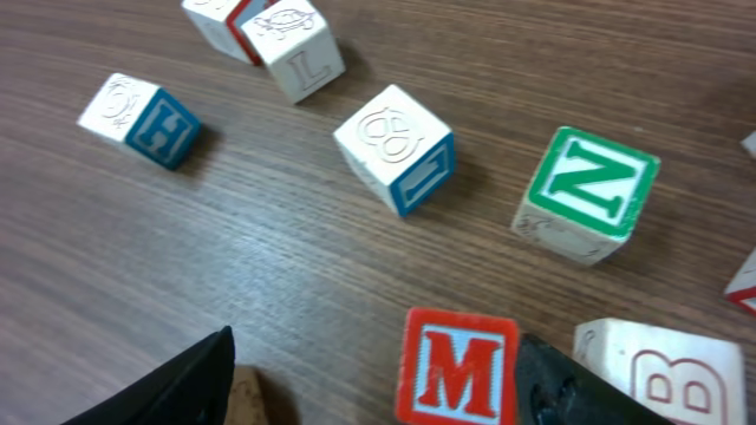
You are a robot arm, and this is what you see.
Suppose the picture is drawn on a screen starting at its top row. Which shows up first, the red-lettered cube at [455, 391] or the pale soccer-ball cube at [135, 116]?
(A) the red-lettered cube
(B) the pale soccer-ball cube
Answer: B
Would someone who claims the pale soccer-ball cube at [135, 116] lies left of the image centre be mistaken?
(A) yes
(B) no
Answer: B
Pushing the pale soccer-ball cube at [135, 116] in a straight line until it touches the red-lettered cube at [455, 391]: which way does the pale soccer-ball cube at [135, 116] travel in the camera's view, left or right?
(A) right
(B) left
Answer: A
Hit the green-faced cube at [588, 189] from its left side, as seen in the image: would it move toward the picture's middle?
(A) no
(B) yes
Answer: A
Were the wrist camera rolled upside down about its lens axis, would the green-faced cube at [588, 189] show up to the left or right of the red-lettered cube at [455, 391]?
(A) left
(B) right
Answer: A
Would an on-camera flash light the pale soccer-ball cube at [135, 116] more strongly than the red-lettered cube at [455, 391]?
(A) no
(B) yes
Answer: A
